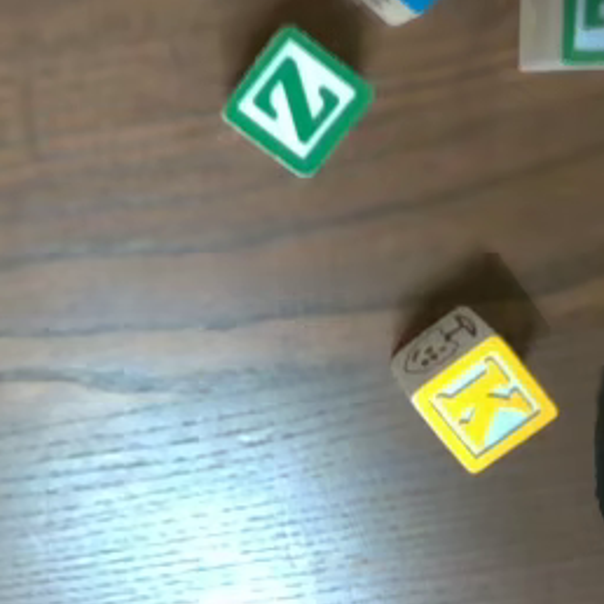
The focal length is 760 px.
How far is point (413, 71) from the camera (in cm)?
22.9
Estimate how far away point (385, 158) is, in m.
0.233
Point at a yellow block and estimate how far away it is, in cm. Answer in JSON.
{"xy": [483, 403], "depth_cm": 21.1}
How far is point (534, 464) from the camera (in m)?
0.246
